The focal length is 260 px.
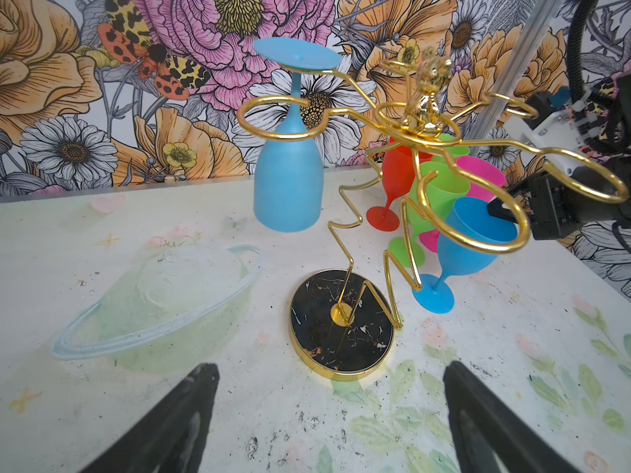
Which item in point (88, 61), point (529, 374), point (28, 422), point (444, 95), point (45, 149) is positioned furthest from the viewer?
point (444, 95)

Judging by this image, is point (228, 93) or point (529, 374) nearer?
point (529, 374)

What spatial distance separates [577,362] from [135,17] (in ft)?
2.773

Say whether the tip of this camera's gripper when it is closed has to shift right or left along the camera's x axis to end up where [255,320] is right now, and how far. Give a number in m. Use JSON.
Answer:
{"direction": "left", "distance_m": 0.089}

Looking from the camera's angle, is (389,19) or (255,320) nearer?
(255,320)

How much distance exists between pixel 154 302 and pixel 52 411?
13.4 cm

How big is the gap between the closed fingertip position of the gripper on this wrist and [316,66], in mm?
203

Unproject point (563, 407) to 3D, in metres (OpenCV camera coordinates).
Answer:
(0.343, 0.221, 0.355)

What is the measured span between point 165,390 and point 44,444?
104 millimetres

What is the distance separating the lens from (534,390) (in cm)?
36.6

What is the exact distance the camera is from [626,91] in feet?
0.645

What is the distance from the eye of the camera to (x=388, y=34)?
53.9cm

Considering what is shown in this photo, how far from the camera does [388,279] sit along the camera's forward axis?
43.8cm

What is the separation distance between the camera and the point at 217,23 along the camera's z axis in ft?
1.451

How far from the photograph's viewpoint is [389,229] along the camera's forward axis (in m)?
0.553

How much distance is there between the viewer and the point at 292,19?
47.2cm

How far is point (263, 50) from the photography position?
0.214 meters

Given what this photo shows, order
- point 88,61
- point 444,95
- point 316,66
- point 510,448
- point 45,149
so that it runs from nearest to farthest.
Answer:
point 510,448 → point 316,66 → point 88,61 → point 45,149 → point 444,95

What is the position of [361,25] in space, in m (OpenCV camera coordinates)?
(0.091, -0.392, 0.510)

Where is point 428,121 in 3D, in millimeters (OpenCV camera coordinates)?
(82, -78, 186)

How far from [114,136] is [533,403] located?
2.584ft

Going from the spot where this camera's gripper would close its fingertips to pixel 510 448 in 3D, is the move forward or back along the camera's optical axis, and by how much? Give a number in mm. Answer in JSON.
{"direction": "back", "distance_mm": 34}

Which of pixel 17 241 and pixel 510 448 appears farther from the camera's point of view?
pixel 17 241

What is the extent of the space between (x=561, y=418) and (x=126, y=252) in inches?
26.38

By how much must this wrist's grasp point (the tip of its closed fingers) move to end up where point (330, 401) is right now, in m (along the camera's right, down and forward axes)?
(0.014, 0.141, 0.237)

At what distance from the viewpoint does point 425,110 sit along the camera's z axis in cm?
18.3

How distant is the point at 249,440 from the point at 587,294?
2.122 feet
